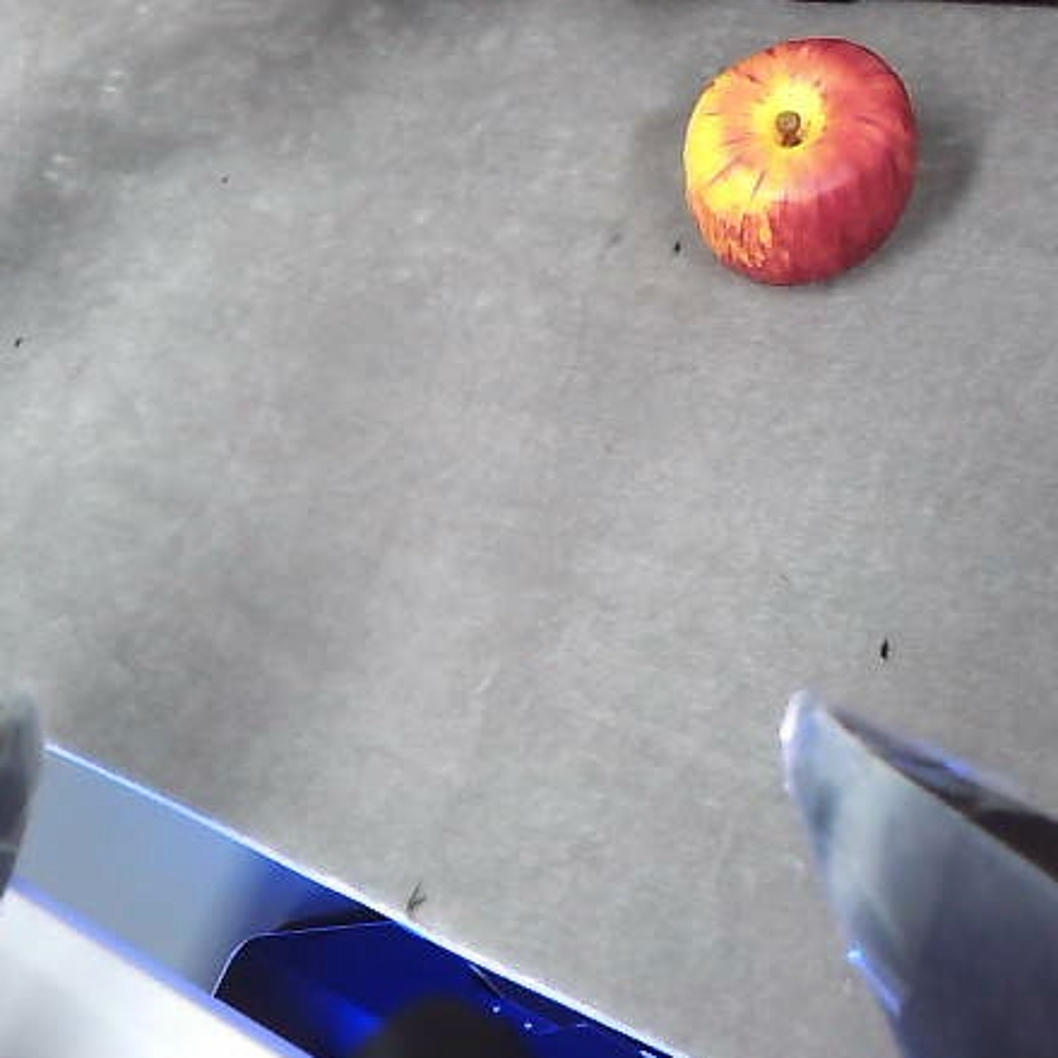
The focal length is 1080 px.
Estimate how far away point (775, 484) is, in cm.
35.4
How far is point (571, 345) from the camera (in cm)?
40.1
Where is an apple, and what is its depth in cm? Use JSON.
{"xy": [801, 133], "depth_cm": 33.1}
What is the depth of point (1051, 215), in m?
0.357
